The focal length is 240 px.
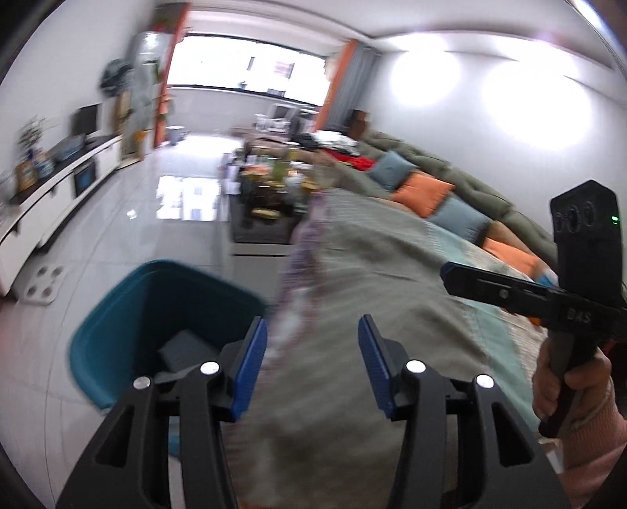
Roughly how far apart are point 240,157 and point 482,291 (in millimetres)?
1619

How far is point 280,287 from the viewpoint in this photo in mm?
210

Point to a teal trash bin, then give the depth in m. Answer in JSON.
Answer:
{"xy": [118, 313], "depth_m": 0.198}

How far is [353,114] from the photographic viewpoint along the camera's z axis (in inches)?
123.73

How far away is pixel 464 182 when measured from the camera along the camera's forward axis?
5.446ft

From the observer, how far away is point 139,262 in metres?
1.050

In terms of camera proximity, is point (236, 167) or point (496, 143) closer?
point (236, 167)

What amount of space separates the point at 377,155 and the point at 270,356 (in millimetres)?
2747

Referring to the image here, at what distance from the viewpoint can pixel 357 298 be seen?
0.222m

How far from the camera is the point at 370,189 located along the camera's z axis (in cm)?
191.8

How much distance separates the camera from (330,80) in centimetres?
295.6

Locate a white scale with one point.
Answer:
[41,280]

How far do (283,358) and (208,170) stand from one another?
2.666 m

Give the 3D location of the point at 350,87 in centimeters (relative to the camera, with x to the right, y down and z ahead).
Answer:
(55.4, -267.4, 300.1)

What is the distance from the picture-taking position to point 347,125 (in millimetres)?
3279

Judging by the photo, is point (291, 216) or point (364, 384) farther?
point (291, 216)

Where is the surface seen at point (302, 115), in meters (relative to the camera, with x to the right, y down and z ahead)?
(-0.229, -2.795, 4.057)

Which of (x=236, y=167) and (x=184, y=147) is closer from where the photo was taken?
(x=236, y=167)

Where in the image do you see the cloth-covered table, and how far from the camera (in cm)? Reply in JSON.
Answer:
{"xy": [372, 274], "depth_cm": 27.1}

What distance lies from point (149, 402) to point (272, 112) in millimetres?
4260
